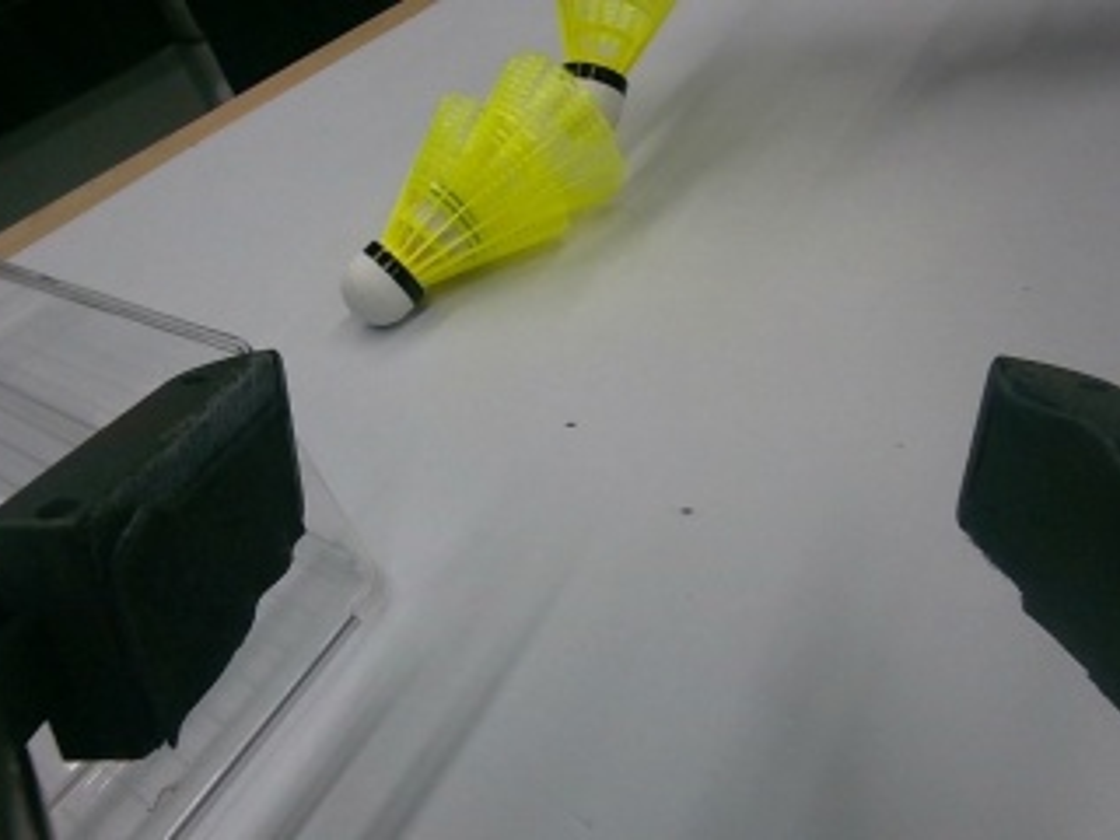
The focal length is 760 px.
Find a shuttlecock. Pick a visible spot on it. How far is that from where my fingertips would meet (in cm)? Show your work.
Where the fingertips would meet: at (645, 433), depth ≈ 11.2 cm
Shuttlecock: at (519, 162), depth ≈ 26.8 cm
Forward = object depth - fingertip depth = 26.8 - 11.2 = 15.6 cm
Right of the fingertips ≈ -3.0 cm
Down from the fingertips ≈ -9.3 cm
Distance = √(forward² + right² + down²) = √(15.6² + (-3.0)² + (-9.3)²) = 18.4 cm
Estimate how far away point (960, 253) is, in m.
0.250
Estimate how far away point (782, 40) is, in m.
0.403
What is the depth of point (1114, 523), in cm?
7.0
